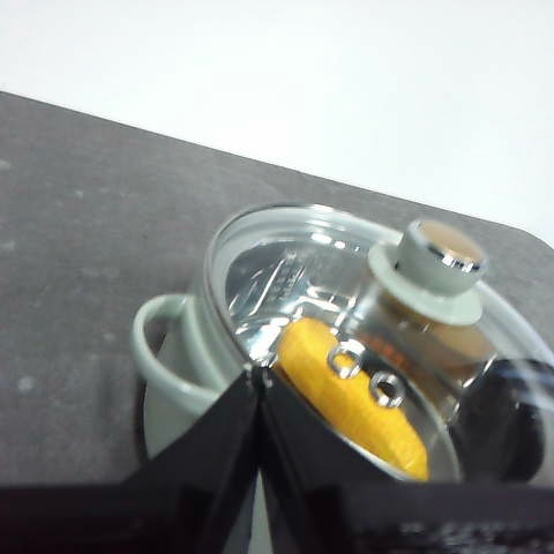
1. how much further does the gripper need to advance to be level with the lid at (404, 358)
0.236 m.
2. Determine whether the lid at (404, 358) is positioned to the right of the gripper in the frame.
Yes.
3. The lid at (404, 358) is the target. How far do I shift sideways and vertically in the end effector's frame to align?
Right by 0.111 m, down by 0.124 m.
